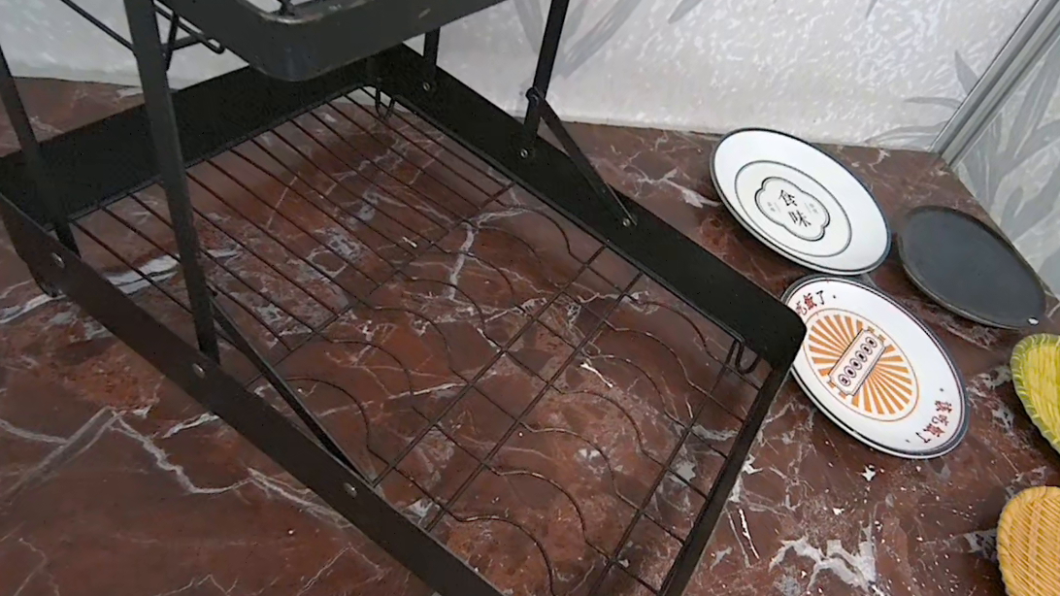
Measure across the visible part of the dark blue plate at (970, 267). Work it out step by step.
Actual span ≈ 18.3 cm
Opposite edges: (895, 223), (1046, 314)
Span in the image = √((1046 - 895)² + (314 - 223)²) = 176 px
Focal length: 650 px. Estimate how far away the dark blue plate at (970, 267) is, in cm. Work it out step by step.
Depth = focal length × actual span / span in the image = 650 × 18.3 / 176 = 67.6 cm
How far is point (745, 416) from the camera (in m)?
0.494
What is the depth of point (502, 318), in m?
0.474
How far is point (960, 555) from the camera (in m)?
0.482
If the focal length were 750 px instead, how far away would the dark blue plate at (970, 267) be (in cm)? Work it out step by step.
Depth = focal length × actual span / span in the image = 750 × 18.3 / 176 = 78.0 cm
